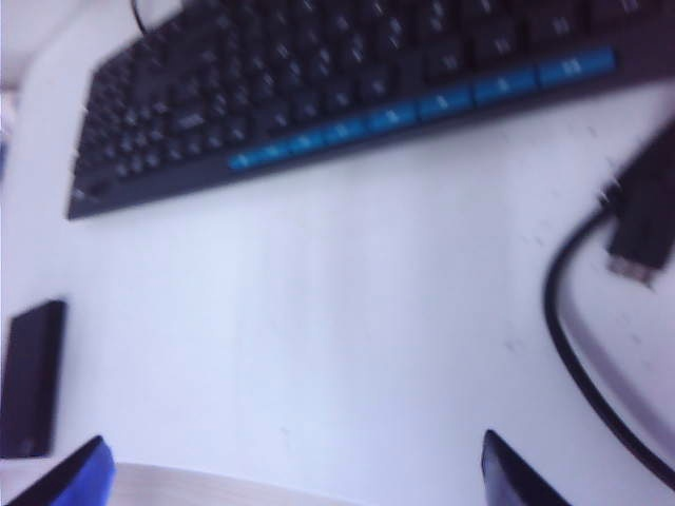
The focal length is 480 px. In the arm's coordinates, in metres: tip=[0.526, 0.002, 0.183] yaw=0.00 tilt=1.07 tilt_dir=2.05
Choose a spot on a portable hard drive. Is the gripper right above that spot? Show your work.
Portable hard drive: pixel (33, 374)
Spot straight below the gripper: (497, 435)
Error right in the image ≈ -0.353 m
Error up in the image ≈ 0.032 m
Image right, in the arm's axes = (cos(yaw), sin(yaw)) = (cos(0.00), sin(0.00)) = (1.000, 0.000)
Image up, in the arm's axes = (-sin(yaw), cos(yaw)) = (0.000, 1.000)
Move = error right × image right + error up × image up = -0.353 × (1.000, 0.000) + 0.032 × (0.000, 1.000) = (-0.353, 0.032) m
Goal = tip + move = (0.526, 0.002) + (-0.353, 0.032) = (0.173, 0.034) m
Length of the move = √((-0.353)² + 0.032²) = 0.354 m
Lined up (within 0.02 m)? 0.354 ≥ 0.02, so no
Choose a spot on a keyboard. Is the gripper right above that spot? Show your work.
Keyboard: pixel (348, 94)
Spot straight below the gripper: (497, 435)
Error right in the image ≈ -0.039 m
Error up in the image ≈ 0.137 m
Image right, in the arm's axes = (cos(yaw), sin(yaw)) = (cos(0.00), sin(0.00)) = (1.000, 0.000)
Image up, in the arm's axes = (-sin(yaw), cos(yaw)) = (0.000, 1.000)
Move = error right × image right + error up × image up = -0.039 × (1.000, 0.000) + 0.137 × (0.000, 1.000) = (-0.039, 0.137) m
Goal = tip + move = (0.526, 0.002) + (-0.039, 0.137) = (0.487, 0.139) m
Length of the move = √((-0.039)² + 0.137²) = 0.142 m
Lined up (within 0.02 m)? 0.142 ≥ 0.02, so no
